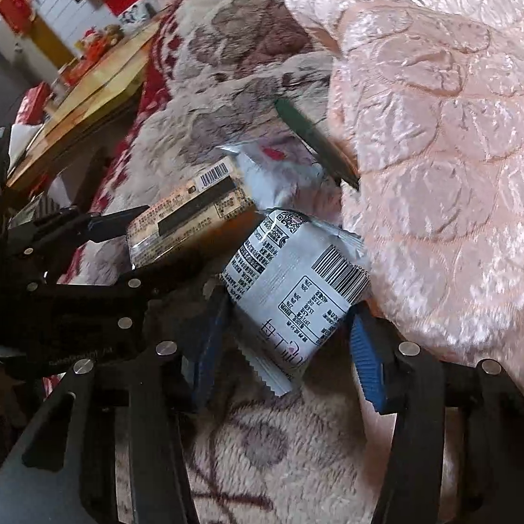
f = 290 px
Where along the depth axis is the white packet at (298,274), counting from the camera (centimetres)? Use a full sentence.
In camera coordinates, the white packet at (298,274) has a depth of 10.3cm.
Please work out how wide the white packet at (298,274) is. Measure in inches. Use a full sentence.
The width of the white packet at (298,274) is 1.9in.
